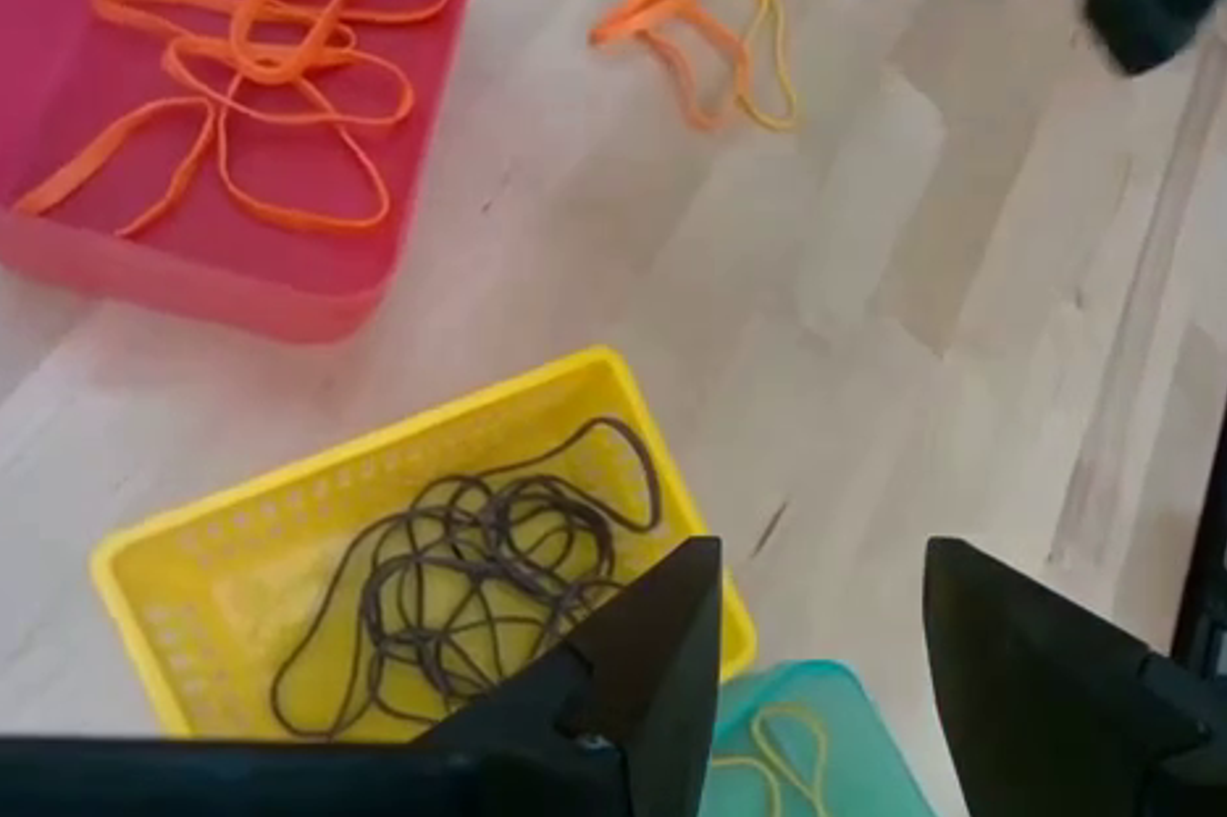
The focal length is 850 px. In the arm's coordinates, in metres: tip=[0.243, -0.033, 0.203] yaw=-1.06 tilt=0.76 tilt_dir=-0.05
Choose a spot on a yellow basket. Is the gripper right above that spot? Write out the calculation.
Yellow basket: at (214, 576)
Going straight down, the gripper lands at: (474, 635)
Error right in the image: about -0.081 m
Error up in the image: about 0.015 m
Image right, in the arm's axes = (cos(yaw), sin(yaw)) = (cos(-1.06), sin(-1.06)) = (0.489, -0.872)
Image up, in the arm's axes = (-sin(yaw), cos(yaw)) = (0.872, 0.489)
Move = error right * image right + error up * image up = -0.081 * (0.489, -0.872) + 0.015 * (0.872, 0.489) = (-0.027, 0.078) m
Target = tip + move = (0.243, -0.033) + (-0.027, 0.078) = (0.216, 0.045) m
Distance to move = sqrt((-0.027)^2 + 0.078^2) = 0.083 m
Lined up (within 0.02 m)? 0.083 >= 0.02, so no
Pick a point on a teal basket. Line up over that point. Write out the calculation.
Teal basket: at (878, 807)
Going straight down, the gripper lands at: (474, 635)
Error right in the image: about 0.139 m
Error up in the image: about -0.059 m
Image right, in the arm's axes = (cos(yaw), sin(yaw)) = (cos(-1.06), sin(-1.06)) = (0.489, -0.872)
Image up, in the arm's axes = (-sin(yaw), cos(yaw)) = (0.872, 0.489)
Move = error right * image right + error up * image up = 0.139 * (0.489, -0.872) + (-0.059) * (0.872, 0.489) = (0.017, -0.150) m
Target = tip + move = (0.243, -0.033) + (0.017, -0.150) = (0.260, -0.183) m
Distance to move = sqrt(0.017^2 + (-0.150)^2) = 0.151 m
Lined up to begin with (within 0.02 m)? 0.151 >= 0.02, so no
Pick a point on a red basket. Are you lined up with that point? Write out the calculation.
Red basket: at (9, 74)
Going straight down, the gripper lands at: (474, 635)
Error right in the image: about -0.154 m
Error up in the image: about 0.162 m
Image right, in the arm's axes = (cos(yaw), sin(yaw)) = (cos(-1.06), sin(-1.06)) = (0.489, -0.872)
Image up, in the arm's axes = (-sin(yaw), cos(yaw)) = (0.872, 0.489)
Move = error right * image right + error up * image up = -0.154 * (0.489, -0.872) + 0.162 * (0.872, 0.489) = (0.066, 0.214) m
Target = tip + move = (0.243, -0.033) + (0.066, 0.214) = (0.309, 0.181) m
Distance to move = sqrt(0.066^2 + 0.214^2) = 0.224 m
Lined up (within 0.02 m)? 0.224 >= 0.02, so no
